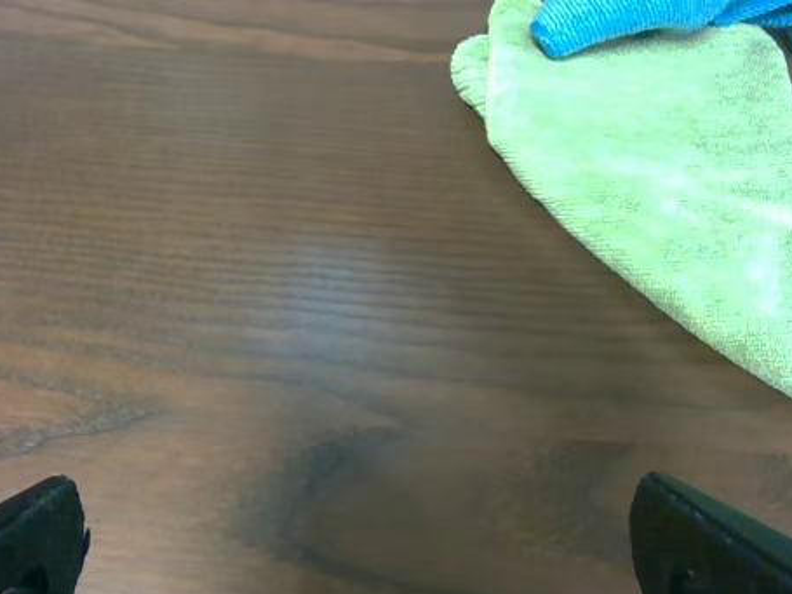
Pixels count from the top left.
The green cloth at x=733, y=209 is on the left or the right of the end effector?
right
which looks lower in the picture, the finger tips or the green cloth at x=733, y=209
the finger tips
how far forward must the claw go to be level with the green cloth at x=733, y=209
144 mm
